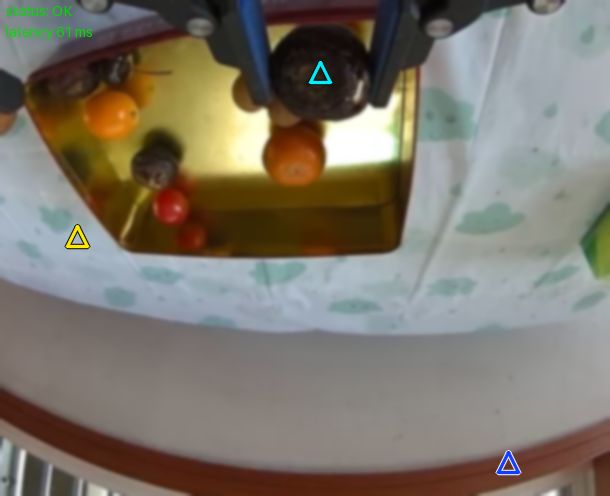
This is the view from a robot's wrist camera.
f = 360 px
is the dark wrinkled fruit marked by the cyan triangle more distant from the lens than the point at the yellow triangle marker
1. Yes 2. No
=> 2
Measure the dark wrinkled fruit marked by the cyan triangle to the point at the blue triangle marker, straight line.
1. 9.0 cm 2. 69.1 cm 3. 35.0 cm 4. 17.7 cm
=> 2
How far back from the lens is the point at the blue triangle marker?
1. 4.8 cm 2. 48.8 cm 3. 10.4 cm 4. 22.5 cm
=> 2
